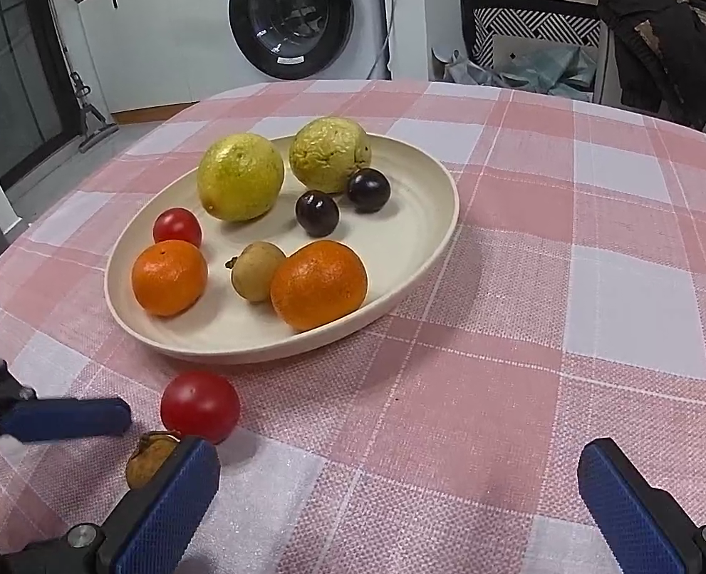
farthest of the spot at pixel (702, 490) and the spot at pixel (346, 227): The spot at pixel (346, 227)
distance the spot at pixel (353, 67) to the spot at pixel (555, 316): 131.1 cm
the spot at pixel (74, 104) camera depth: 191.4 cm
